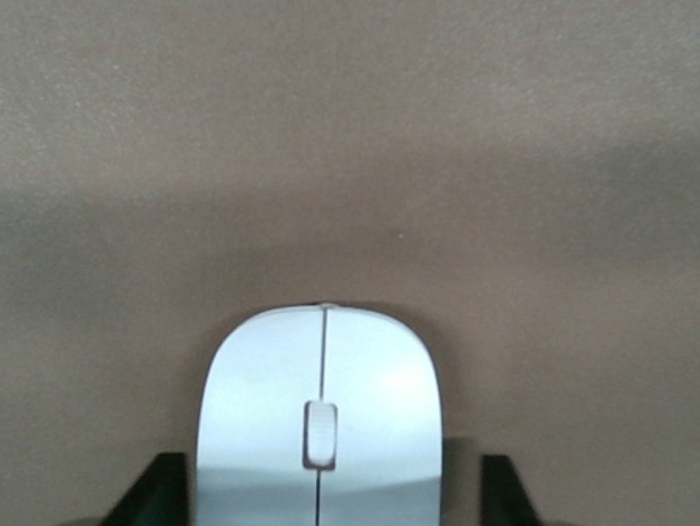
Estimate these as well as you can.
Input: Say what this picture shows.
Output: A white computer mouse with a scroll wheel sits on a plain brownish surface, between two dark gripper tips at the bottom edge.
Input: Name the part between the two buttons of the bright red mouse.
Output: The mouse is white, not red; it's a scroll wheel.
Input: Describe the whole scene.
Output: A pale computer mouse lies on a plain brownish-grey surface, partly cut off by the bottom of the frame. Dark gripper tips are visible on either side of it, and soft shadows fall across the surface. The rest of the surface is empty.
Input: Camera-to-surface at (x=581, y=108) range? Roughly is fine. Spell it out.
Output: one hundred forty millimetres
